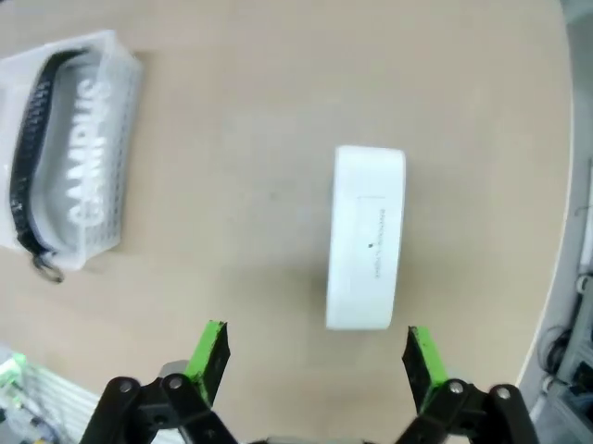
How far does the camera sit from the surface at column 349, row 82, in cm?
Answer: 27.9 cm or so.
How far away from the viewer does the surface at column 286, row 409 sit, in cm?
Answer: The surface at column 286, row 409 sits about 32.4 cm away.
the depth at the surface at column 363, row 327, in cm?
Answer: About 24.6 cm from the camera.
